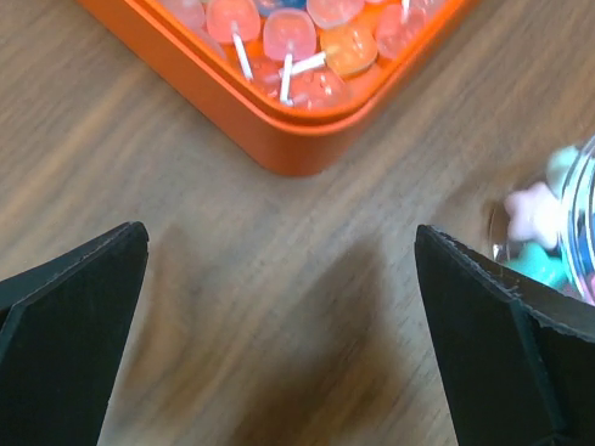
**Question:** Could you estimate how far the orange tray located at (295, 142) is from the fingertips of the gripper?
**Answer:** 3.1 cm.

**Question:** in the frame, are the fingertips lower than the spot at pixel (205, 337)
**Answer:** No.

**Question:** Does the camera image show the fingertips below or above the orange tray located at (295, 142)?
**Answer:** Below.

